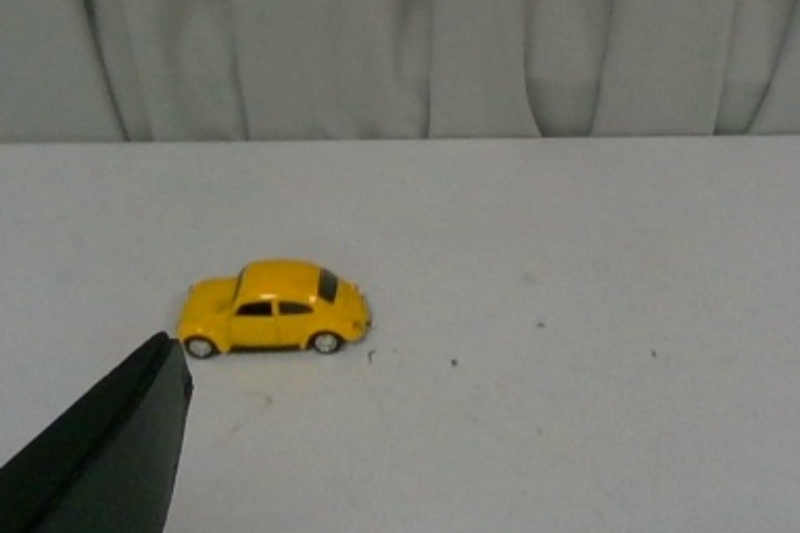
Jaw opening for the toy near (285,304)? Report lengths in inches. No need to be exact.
Around 2 in, I'd say.

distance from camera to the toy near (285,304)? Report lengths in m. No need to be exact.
The camera is 0.43 m from the toy near (285,304).

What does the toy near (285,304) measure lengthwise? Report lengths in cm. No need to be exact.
About 10 cm, I think.

